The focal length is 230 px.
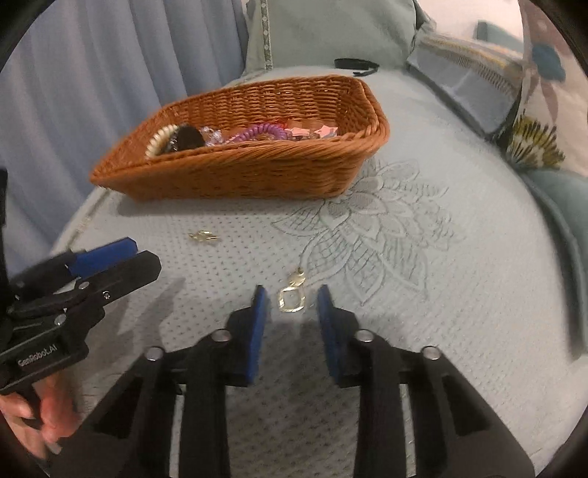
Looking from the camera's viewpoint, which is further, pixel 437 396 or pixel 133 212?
pixel 133 212

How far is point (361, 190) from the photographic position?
0.179 meters

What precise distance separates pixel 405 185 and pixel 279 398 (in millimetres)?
186

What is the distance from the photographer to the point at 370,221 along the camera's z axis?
0.516 ft

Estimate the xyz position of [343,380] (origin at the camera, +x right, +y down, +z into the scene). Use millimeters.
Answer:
(16, 47, 63)

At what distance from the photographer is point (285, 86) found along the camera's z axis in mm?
236

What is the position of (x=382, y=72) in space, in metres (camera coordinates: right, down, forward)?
(0.304, -0.573, 0.583)

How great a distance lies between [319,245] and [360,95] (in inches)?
5.51

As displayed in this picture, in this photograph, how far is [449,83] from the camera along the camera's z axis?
383 mm

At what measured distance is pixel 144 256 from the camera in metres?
0.107

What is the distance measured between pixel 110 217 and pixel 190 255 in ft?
0.550

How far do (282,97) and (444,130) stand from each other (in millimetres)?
246

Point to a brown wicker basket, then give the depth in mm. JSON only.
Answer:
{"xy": [257, 172], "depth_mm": 146}

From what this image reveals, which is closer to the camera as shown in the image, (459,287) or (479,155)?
(459,287)

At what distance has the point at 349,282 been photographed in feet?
0.428

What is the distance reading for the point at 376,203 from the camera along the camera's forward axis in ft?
0.551

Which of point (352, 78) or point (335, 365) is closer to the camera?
point (335, 365)

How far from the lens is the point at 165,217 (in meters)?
0.190
